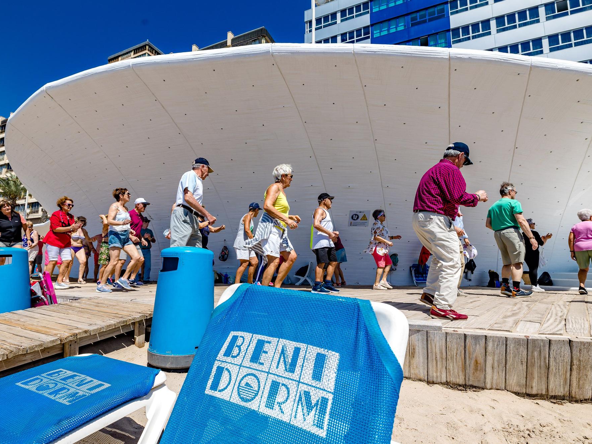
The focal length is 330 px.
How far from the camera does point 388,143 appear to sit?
6594 millimetres

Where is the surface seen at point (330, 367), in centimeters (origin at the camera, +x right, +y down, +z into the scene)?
(11, 44, 100)

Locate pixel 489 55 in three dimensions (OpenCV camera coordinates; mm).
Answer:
(3093, -2668, 5312)

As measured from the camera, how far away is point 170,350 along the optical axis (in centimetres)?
249

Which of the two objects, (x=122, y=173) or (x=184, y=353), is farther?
(x=122, y=173)

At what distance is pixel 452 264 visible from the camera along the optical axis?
9.77 feet

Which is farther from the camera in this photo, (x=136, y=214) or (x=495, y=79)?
(x=136, y=214)

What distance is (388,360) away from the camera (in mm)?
955

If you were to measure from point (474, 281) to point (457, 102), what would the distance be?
414 centimetres

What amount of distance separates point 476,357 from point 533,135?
563cm

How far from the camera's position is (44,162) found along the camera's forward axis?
9.36 metres

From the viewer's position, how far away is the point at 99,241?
953cm

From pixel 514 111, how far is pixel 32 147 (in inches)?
456

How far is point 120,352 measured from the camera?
3211mm

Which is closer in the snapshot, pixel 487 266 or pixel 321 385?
pixel 321 385

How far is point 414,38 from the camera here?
100 feet

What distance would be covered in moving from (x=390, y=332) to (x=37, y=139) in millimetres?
10701

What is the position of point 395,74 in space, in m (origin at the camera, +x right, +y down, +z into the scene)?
(1.69, -2.50, 5.61)

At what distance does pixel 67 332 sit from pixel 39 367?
1351 millimetres

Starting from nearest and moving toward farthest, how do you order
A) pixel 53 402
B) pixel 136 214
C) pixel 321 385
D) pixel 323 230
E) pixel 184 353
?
1. pixel 321 385
2. pixel 53 402
3. pixel 184 353
4. pixel 323 230
5. pixel 136 214

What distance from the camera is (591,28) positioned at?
907 inches

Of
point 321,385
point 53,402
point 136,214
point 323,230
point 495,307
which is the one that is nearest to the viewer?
point 321,385

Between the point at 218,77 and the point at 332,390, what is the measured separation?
6102 mm
